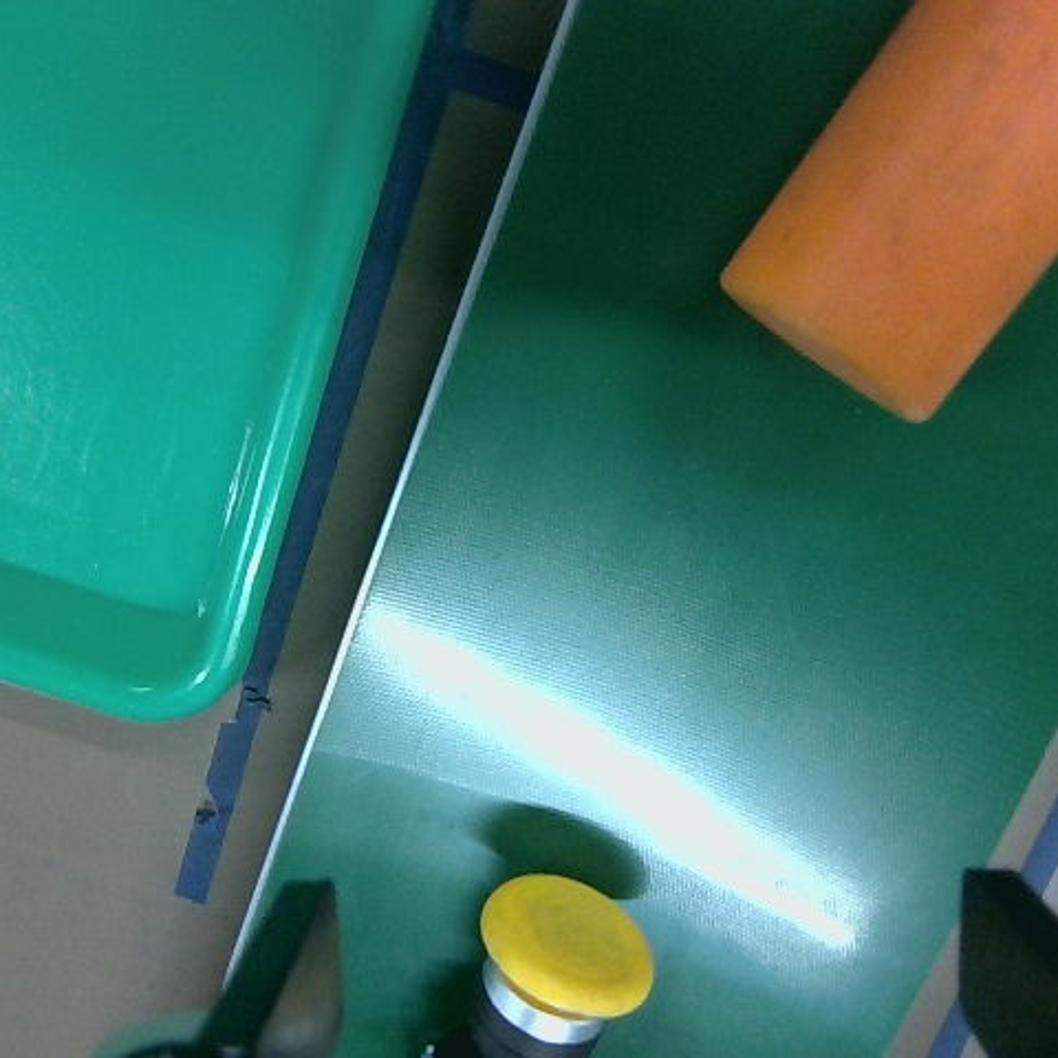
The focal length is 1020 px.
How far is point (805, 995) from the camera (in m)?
0.234
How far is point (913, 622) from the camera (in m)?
0.214
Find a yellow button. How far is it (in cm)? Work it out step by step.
Location: (558, 937)
Edge pixels: (502, 883), (630, 1011)
Apparent size = √((630 − 502)² + (1011 − 883)²) = 181 px
True size ≈ 3.8 cm
Depth = focal length × true size / apparent size = 1020 × 3.8 / 181 = 21.4 cm
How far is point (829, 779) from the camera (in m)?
0.222
